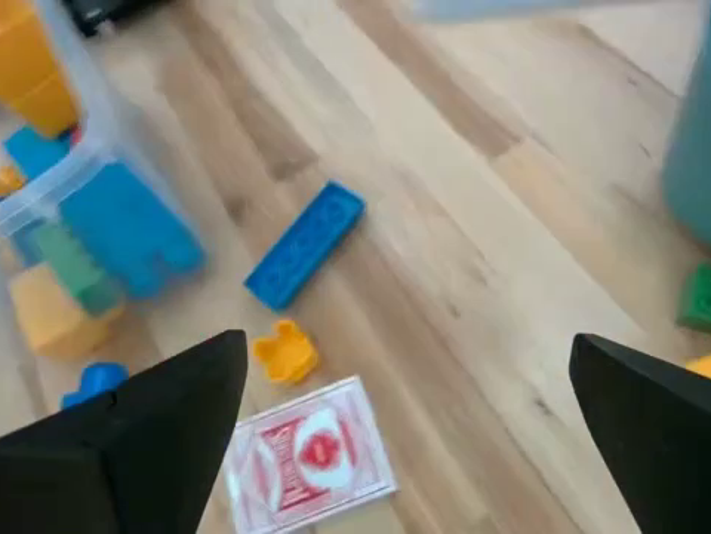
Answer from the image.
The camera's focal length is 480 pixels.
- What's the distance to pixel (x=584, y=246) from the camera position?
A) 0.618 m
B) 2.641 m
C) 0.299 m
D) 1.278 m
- C
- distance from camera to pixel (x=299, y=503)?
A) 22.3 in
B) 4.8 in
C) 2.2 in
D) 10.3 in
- D
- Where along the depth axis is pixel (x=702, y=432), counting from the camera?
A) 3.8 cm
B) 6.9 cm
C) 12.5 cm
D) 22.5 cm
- B
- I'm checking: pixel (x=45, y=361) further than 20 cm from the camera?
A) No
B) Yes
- B
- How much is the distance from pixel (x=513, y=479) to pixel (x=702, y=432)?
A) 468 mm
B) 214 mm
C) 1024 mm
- B
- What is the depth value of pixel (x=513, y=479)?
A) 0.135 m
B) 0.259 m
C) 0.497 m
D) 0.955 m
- B
